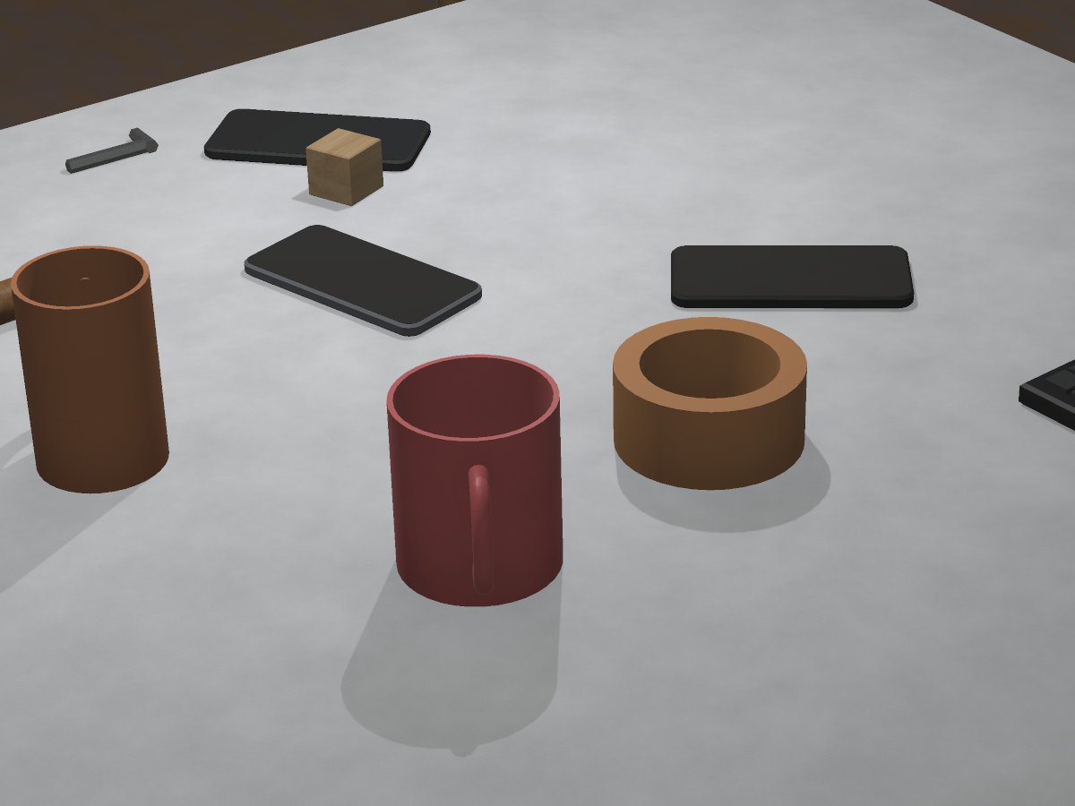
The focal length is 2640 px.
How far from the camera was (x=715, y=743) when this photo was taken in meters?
1.212

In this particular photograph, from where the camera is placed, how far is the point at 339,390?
150.1cm

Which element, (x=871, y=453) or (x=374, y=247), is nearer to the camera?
(x=871, y=453)

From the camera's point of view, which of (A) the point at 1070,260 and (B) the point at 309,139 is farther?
(B) the point at 309,139

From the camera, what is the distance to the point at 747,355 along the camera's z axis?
145.3cm

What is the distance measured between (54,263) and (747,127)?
1.864 feet

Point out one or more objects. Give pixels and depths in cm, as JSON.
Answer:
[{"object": "phone", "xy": [791, 277], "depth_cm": 159.0}]

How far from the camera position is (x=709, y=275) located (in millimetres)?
1595

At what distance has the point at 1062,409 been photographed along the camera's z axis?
1443mm

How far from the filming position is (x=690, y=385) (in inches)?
57.89

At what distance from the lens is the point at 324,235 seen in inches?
65.07

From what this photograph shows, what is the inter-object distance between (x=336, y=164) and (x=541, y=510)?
46.6 centimetres

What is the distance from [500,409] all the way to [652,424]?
9.2 centimetres

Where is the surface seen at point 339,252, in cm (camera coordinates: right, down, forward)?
(-12.2, -9.3, 163.2)

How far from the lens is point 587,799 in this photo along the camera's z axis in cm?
117.9

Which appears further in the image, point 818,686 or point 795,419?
point 795,419

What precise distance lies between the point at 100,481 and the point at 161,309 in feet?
0.681

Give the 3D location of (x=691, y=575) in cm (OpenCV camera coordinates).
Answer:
(7.7, 8.7, 133.1)
